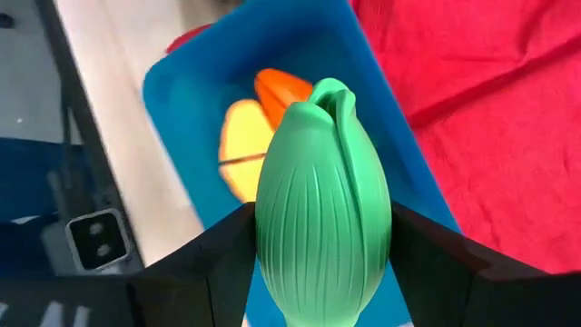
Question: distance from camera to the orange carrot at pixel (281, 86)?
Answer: About 18.7 centimeters

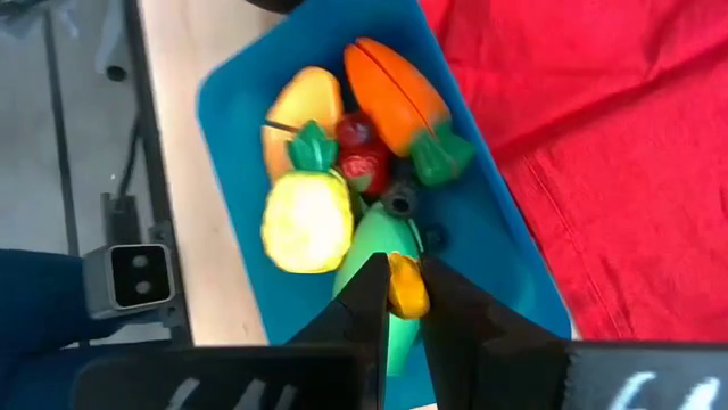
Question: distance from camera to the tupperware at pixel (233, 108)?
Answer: About 21.2 centimeters

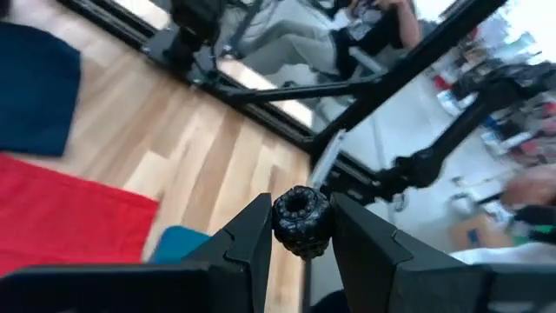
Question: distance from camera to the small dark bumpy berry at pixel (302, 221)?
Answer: About 9.7 centimeters

